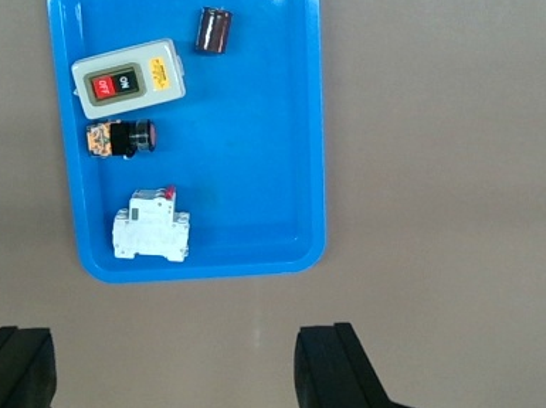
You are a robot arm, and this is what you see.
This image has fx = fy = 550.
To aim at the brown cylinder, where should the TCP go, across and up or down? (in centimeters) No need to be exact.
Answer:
right 2, then up 15
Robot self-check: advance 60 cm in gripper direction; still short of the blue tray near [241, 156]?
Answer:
No.
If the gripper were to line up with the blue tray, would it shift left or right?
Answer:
right
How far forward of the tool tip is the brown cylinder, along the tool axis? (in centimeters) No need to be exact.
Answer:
38
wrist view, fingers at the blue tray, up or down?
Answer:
up
